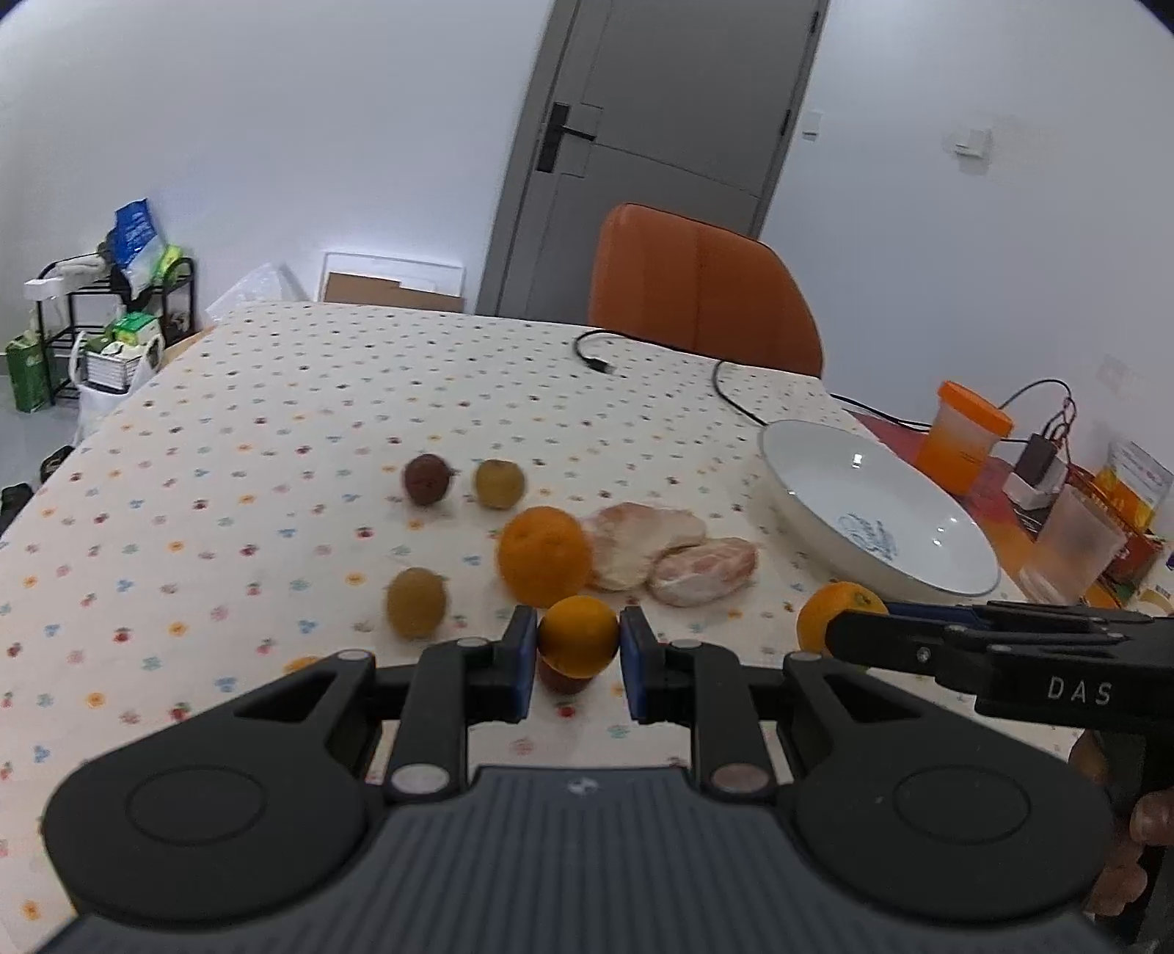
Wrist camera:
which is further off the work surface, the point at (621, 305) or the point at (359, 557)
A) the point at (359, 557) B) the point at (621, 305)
B
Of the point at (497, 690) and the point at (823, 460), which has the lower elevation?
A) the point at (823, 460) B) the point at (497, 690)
A
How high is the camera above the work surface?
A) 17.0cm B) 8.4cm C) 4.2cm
A
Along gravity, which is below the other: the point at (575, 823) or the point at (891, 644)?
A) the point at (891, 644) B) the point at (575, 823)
A
